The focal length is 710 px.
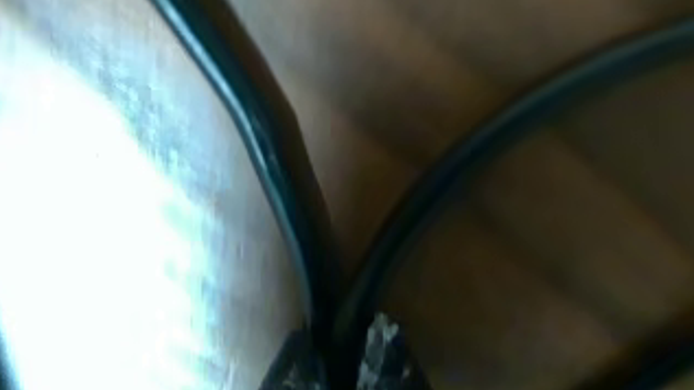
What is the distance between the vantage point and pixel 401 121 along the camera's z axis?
0.092m

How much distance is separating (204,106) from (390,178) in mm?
26

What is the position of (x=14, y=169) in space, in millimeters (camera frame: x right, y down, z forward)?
(-45, -3, 95)

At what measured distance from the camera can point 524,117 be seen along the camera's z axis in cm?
9.2

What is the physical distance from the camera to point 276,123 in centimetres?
9.2

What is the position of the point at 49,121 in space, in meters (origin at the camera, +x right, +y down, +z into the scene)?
(-0.040, -0.010, 0.093)

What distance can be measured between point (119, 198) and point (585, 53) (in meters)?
0.064

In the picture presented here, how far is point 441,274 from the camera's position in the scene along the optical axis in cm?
9.9

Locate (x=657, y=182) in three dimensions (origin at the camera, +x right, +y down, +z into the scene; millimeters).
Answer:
(41, -2, 95)

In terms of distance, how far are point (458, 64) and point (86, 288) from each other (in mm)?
60

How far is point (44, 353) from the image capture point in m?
0.103

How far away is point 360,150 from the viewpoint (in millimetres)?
93

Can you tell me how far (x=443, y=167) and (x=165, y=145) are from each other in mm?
37

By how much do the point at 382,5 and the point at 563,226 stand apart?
38 millimetres

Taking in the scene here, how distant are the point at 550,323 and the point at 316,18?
53 millimetres

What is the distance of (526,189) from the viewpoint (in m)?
0.095

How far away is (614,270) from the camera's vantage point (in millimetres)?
99

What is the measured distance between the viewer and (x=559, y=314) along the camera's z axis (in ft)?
0.331
